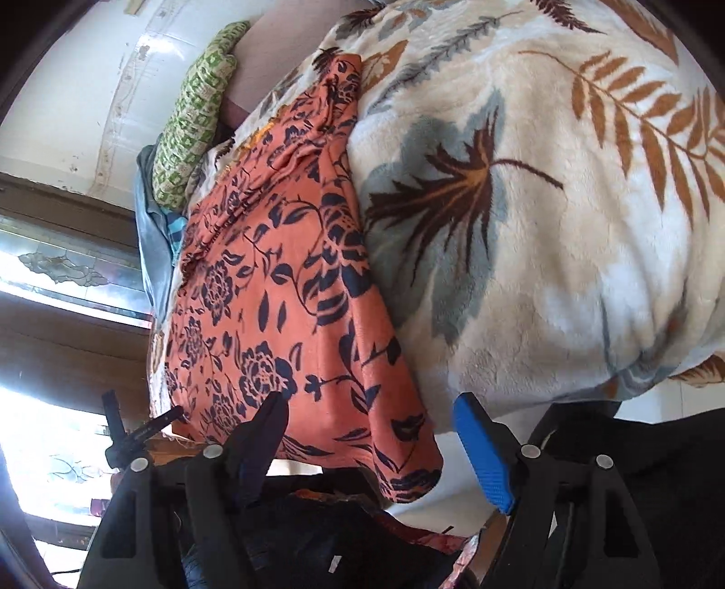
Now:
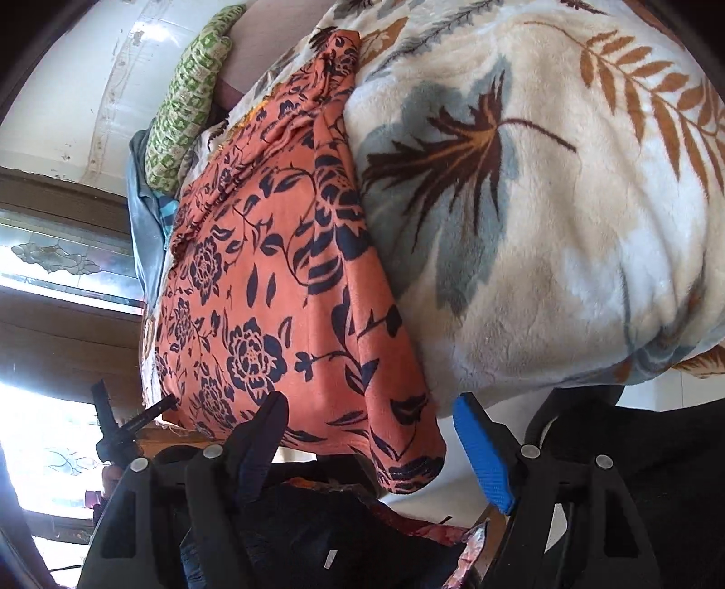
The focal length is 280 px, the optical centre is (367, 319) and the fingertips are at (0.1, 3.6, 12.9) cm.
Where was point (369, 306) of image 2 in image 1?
[372, 339]
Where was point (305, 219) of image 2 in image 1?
[313, 252]
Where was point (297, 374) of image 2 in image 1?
[306, 394]
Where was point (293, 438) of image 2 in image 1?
[302, 452]
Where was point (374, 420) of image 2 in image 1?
[377, 437]
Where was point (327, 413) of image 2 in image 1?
[334, 430]
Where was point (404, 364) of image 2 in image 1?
[403, 389]
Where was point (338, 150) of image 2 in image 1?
[342, 188]
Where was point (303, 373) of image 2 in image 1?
[312, 393]
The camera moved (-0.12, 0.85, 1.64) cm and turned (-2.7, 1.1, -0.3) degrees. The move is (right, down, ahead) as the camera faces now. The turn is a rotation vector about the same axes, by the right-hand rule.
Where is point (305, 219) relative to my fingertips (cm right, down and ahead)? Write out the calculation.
Same point in image 1: (313, 252)
Lens distortion: too large to triangulate
Estimated depth ≈ 16.6 cm
Right of the camera ≈ -3.9 cm
Down from the camera ≈ -6.3 cm
From the fingertips = (right, down, depth) − fingertips = (-3.9, -6.3, 16.6) − (0.1, 3.6, 12.9) = (-4.0, -9.9, 3.7) cm
Would the fingertips close on that exact spot? no
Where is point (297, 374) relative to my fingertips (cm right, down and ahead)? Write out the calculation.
Same point in image 1: (306, 394)
Lens distortion: small
Corrected for the turn = (306, 394) rotated by (2.7, -1.1, 0.3) degrees = (301, 380)
Shift in y = 380 − 374 = 6 px, too small to triangulate
Estimated depth ≈ 17.4 cm
Right of the camera ≈ -4.6 cm
Down from the camera ≈ 3.5 cm
From the fingertips = (right, down, depth) − fingertips = (-4.6, 3.5, 17.4) − (0.1, 3.6, 12.9) = (-4.7, -0.1, 4.5) cm
Would the fingertips close on that exact spot? no
